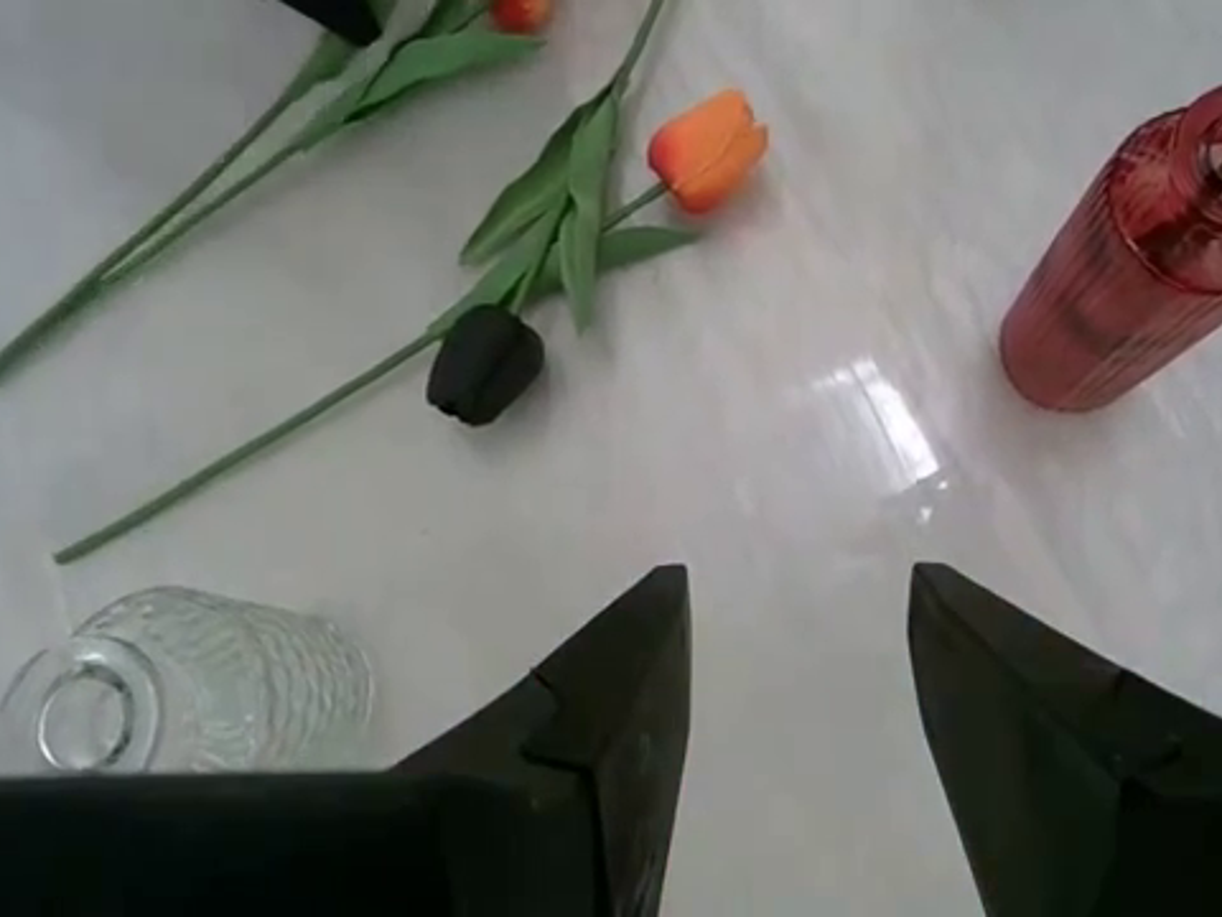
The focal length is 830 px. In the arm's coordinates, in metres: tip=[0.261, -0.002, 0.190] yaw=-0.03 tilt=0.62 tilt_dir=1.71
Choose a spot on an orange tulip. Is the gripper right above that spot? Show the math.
Orange tulip: at (709, 143)
Spot straight below the gripper: (820, 649)
Offset right in the picture ≈ -0.035 m
Offset up in the picture ≈ 0.181 m
Picture right, in the arm's axes = (cos(yaw), sin(yaw)) = (cos(-0.03), sin(-0.03)) = (1.000, -0.030)
Picture up, in the arm's axes = (-sin(yaw), cos(yaw)) = (0.030, 1.000)
Move = offset right × picture right + offset up × picture up = -0.035 × (1.000, -0.030) + 0.181 × (0.030, 1.000) = (-0.030, 0.182) m
Target = tip + move = (0.261, -0.002) + (-0.030, 0.182) = (0.231, 0.180) m
Distance to move = √((-0.030)² + 0.182²) = 0.184 m
Lined up (within 0.02 m)? 0.184 ≥ 0.02, so no
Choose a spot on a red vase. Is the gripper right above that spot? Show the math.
Red vase: at (1174, 245)
Spot straight below the gripper: (820, 649)
Offset right in the picture ≈ 0.090 m
Offset up in the picture ≈ 0.093 m
Picture right, in the arm's axes = (cos(yaw), sin(yaw)) = (cos(-0.03), sin(-0.03)) = (1.000, -0.030)
Picture up, in the arm's axes = (-sin(yaw), cos(yaw)) = (0.030, 1.000)
Move = offset right × picture right + offset up × picture up = 0.090 × (1.000, -0.030) + 0.093 × (0.030, 1.000) = (0.093, 0.090) m
Target = tip + move = (0.261, -0.002) + (0.093, 0.090) = (0.354, 0.088) m
Distance to move = √(0.093² + 0.090²) = 0.129 m
Lined up (within 0.02 m)? 0.129 ≥ 0.02, so no
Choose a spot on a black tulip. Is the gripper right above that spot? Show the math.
Black tulip: at (490, 360)
Spot straight below the gripper: (820, 649)
Offset right in the picture ≈ -0.112 m
Offset up in the picture ≈ 0.099 m
Picture right, in the arm's axes = (cos(yaw), sin(yaw)) = (cos(-0.03), sin(-0.03)) = (1.000, -0.030)
Picture up, in the arm's axes = (-sin(yaw), cos(yaw)) = (0.030, 1.000)
Move = offset right × picture right + offset up × picture up = -0.112 × (1.000, -0.030) + 0.099 × (0.030, 1.000) = (-0.109, 0.102) m
Target = tip + move = (0.261, -0.002) + (-0.109, 0.102) = (0.152, 0.100) m
Distance to move = √((-0.109)² + 0.102²) = 0.149 m
Lined up (within 0.02 m)? 0.149 ≥ 0.02, so no
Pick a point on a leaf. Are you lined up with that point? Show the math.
Leaf: at (434, 59)
Spot straight below the gripper: (820, 649)
Offset right in the picture ≈ -0.152 m
Offset up in the picture ≈ 0.239 m
Picture right, in the arm's axes = (cos(yaw), sin(yaw)) = (cos(-0.03), sin(-0.03)) = (1.000, -0.030)
Picture up, in the arm's axes = (-sin(yaw), cos(yaw)) = (0.030, 1.000)
Move = offset right × picture right + offset up × picture up = -0.152 × (1.000, -0.030) + 0.239 × (0.030, 1.000) = (-0.145, 0.244) m
Target = tip + move = (0.261, -0.002) + (-0.145, 0.244) = (0.116, 0.242) m
Distance to move = √((-0.145)² + 0.244²) = 0.284 m
Lined up (within 0.02 m)? 0.284 ≥ 0.02, so no
